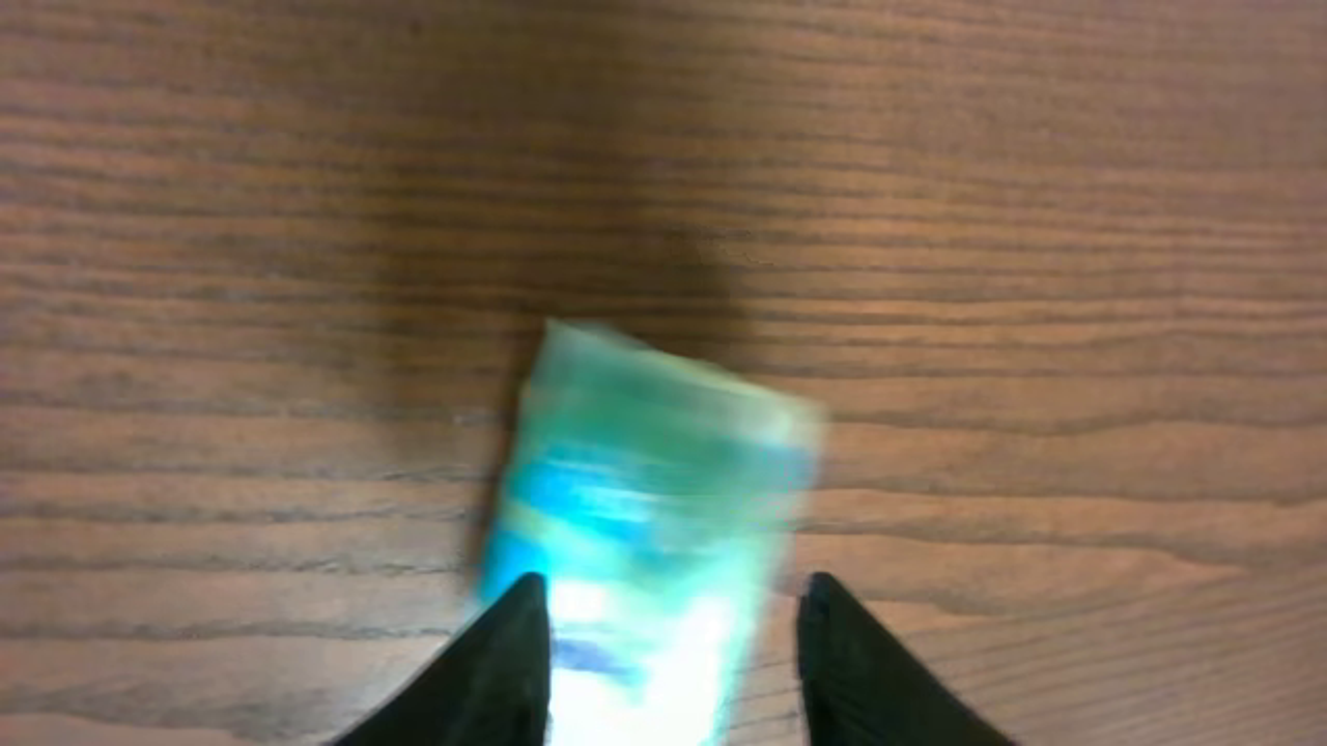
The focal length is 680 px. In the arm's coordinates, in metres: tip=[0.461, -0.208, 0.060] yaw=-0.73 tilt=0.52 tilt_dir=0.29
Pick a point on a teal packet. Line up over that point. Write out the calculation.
Teal packet: at (660, 469)
Spot straight below the gripper: (589, 520)
Offset right in the image ≈ 0.016 m
Offset up in the image ≈ 0.012 m
Image right, in the arm's axes = (cos(yaw), sin(yaw)) = (cos(-0.73), sin(-0.73)) = (0.745, -0.667)
Image up, in the arm's axes = (-sin(yaw), cos(yaw)) = (0.667, 0.745)
Move = offset right × image right + offset up × image up = 0.016 × (0.745, -0.667) + 0.012 × (0.667, 0.745) = (0.020, -0.002) m
Target = tip + move = (0.461, -0.208) + (0.020, -0.002) = (0.481, -0.210) m
Length of the move = √(0.020² + (-0.002)²) = 0.02010 m
Lined up already (within 0.02 m)? 0.02010 ≥ 0.02, so no
